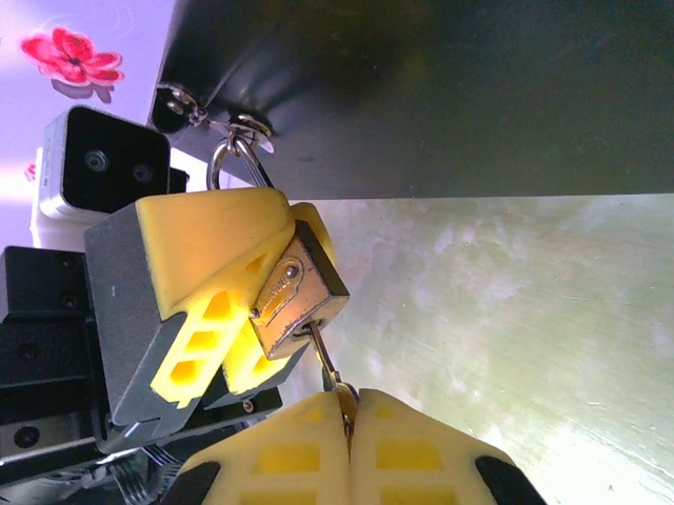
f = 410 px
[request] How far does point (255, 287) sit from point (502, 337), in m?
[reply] Around 0.095 m.
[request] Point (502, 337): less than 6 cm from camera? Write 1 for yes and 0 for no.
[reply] 0
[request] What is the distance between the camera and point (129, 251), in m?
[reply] The depth is 0.105 m.
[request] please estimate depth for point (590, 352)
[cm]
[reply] Roughly 12.2 cm from the viewpoint.
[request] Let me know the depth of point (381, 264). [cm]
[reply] 22.7 cm or so.
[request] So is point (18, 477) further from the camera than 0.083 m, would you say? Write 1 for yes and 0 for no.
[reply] 1
